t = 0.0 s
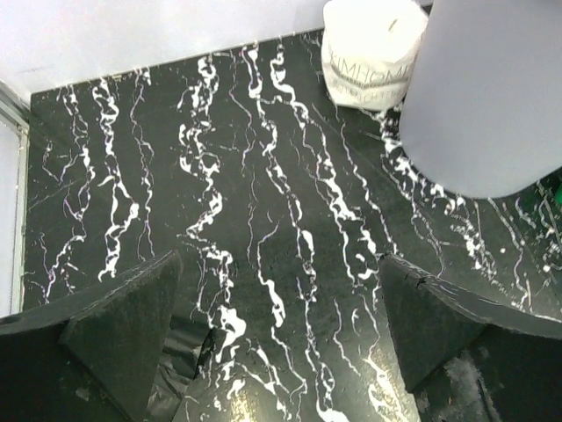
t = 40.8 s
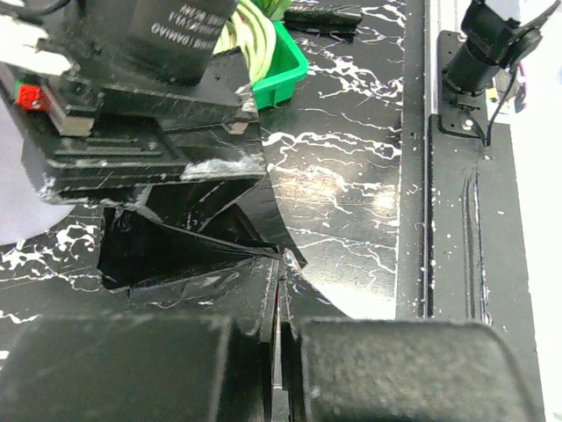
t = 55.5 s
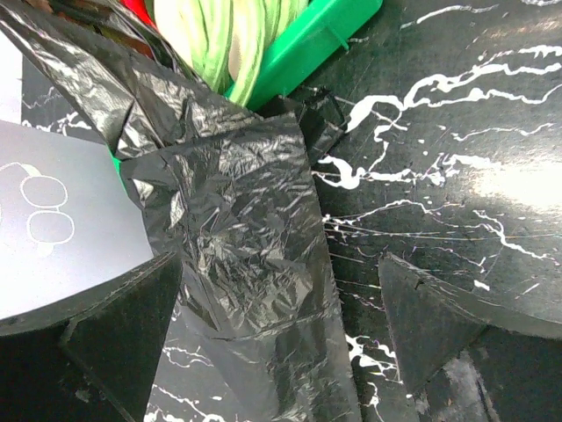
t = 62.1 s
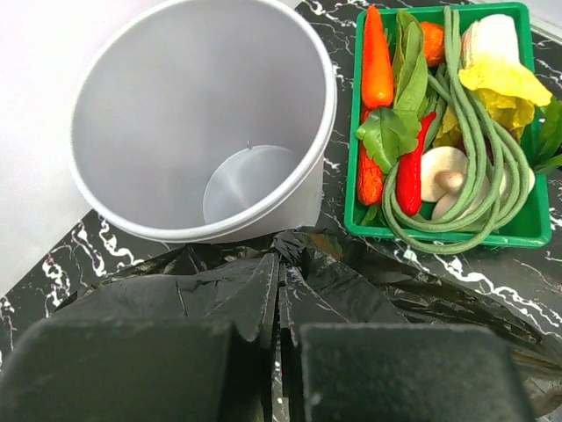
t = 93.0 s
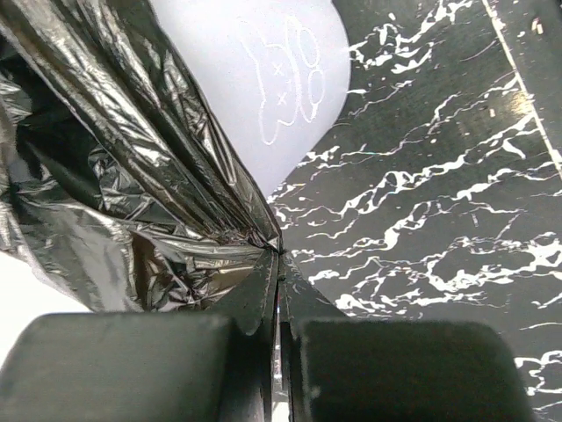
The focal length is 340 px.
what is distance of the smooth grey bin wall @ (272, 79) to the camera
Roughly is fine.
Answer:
Approximately 203 millimeters.
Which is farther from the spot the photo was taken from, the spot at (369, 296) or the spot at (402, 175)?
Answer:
The farther one is the spot at (369, 296).
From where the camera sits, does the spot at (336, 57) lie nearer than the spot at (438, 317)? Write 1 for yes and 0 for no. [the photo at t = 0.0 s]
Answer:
0
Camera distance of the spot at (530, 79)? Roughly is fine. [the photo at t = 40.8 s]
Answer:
Approximately 537 millimeters.
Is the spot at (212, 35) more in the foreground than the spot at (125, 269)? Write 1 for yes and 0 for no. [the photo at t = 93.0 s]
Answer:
1
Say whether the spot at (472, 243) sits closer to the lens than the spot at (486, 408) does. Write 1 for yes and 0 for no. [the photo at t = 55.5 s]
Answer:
0
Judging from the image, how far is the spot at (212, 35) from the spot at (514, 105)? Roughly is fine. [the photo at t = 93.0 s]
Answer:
Best guess: 267 millimeters.
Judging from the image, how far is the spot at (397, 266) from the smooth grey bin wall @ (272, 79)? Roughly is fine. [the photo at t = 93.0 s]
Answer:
Straight line: 312 millimeters.
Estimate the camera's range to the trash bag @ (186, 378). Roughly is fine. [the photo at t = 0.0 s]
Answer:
Depth: 361 millimeters.
